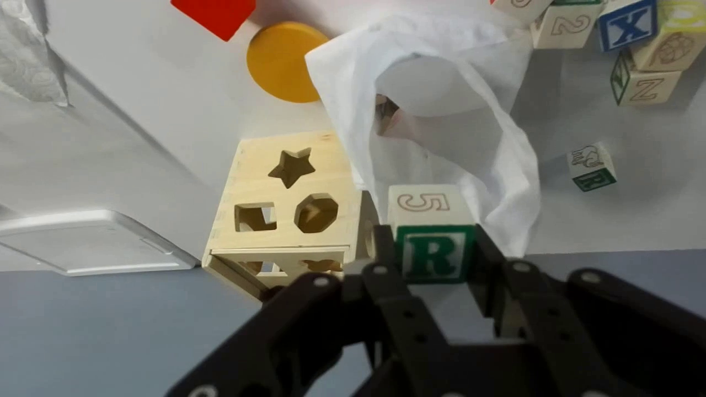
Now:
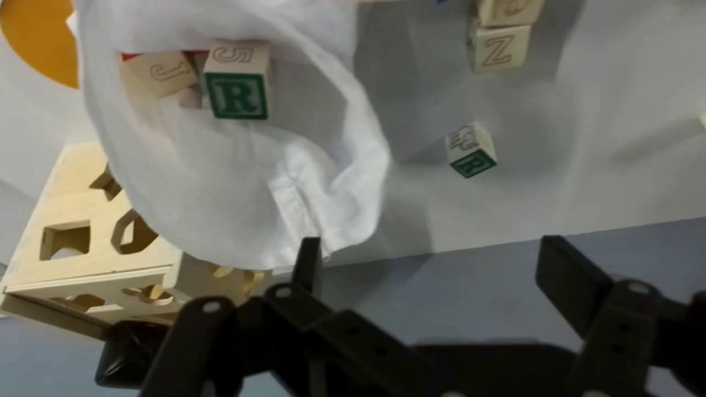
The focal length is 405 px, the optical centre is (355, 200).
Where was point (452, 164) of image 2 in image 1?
[574, 179]
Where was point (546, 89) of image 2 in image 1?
[675, 119]
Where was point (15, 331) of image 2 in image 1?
[143, 285]
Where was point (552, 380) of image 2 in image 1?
on the gripper
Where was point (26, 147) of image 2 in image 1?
[212, 138]
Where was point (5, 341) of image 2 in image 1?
[135, 293]
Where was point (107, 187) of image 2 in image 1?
[284, 177]
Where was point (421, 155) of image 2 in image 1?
[539, 168]
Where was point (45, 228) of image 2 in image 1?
[235, 206]
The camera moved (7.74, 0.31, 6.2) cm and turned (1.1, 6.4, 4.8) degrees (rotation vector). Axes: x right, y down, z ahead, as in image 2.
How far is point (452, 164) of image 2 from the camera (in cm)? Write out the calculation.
Match in image 1: (574, 179)
Lens distortion: small
Corrected for the turn = (574, 179) rotated by (-1.1, -6.4, -4.8) degrees = (516, 172)
Disparity in x = 516 - 452 = 64 px
Pixels from centre = 516 - 355 = 161 px
Depth = (focal length × move right - pixels from centre × move ahead) / disparity = (405 × 7.74 - 161 × 6.2) / 64 = (3134.7 - 998.2) / 64 = 2136.5 / 64 = 33.4 cm
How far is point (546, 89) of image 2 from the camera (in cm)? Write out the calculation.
Match in image 1: (675, 119)
Lens distortion: small
Corrected for the turn = (675, 119) rotated by (-1.1, -6.4, -4.8) degrees = (599, 110)
Disparity in x = 599 - 546 = 53 px
Pixels from centre = 599 - 355 = 244 px
Depth = (focal length × move right - pixels from centre × move ahead) / disparity = (405 × 7.74 - 244 × 6.2) / 53 = (3134.7 - 1512.8) / 53 = 1621.9 / 53 = 30.6 cm
